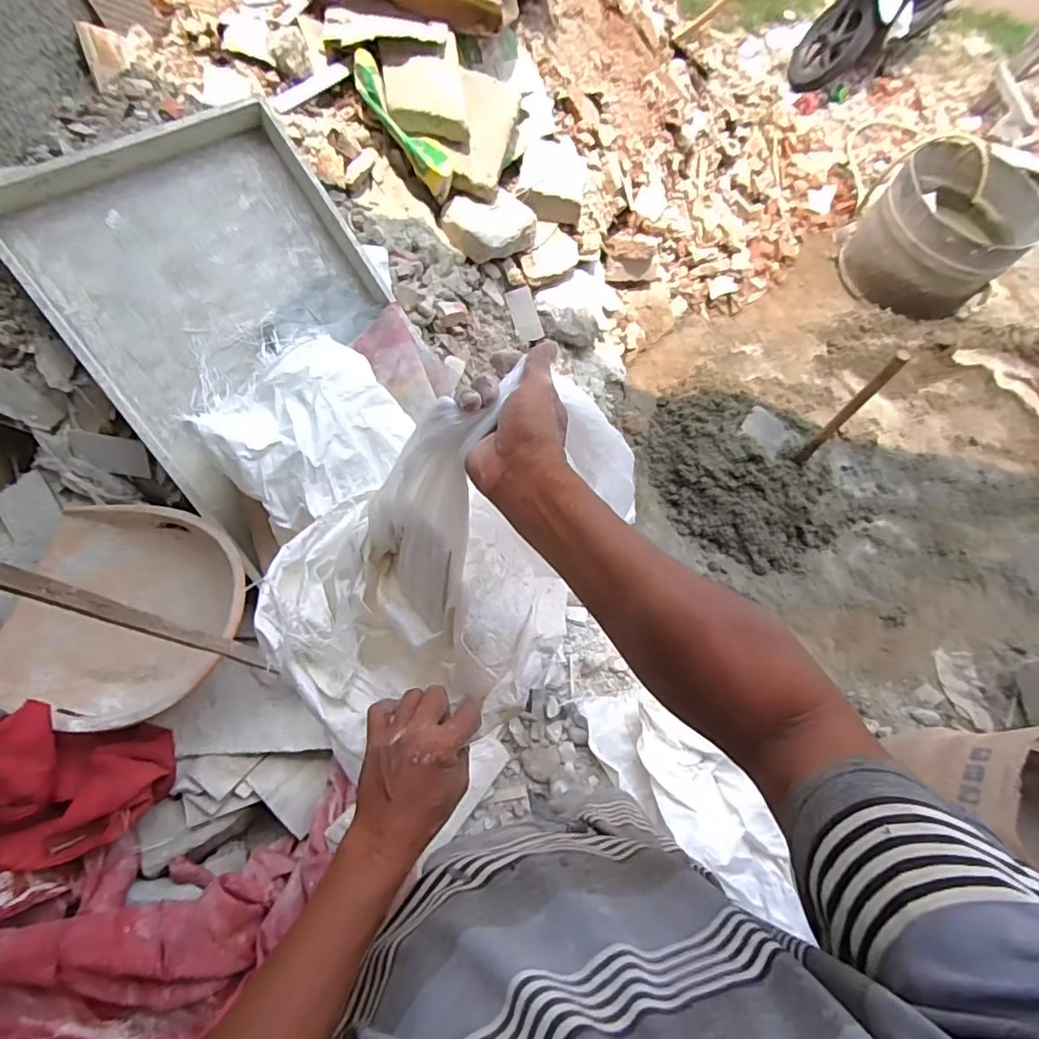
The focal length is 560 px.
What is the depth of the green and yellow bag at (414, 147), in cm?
146.5
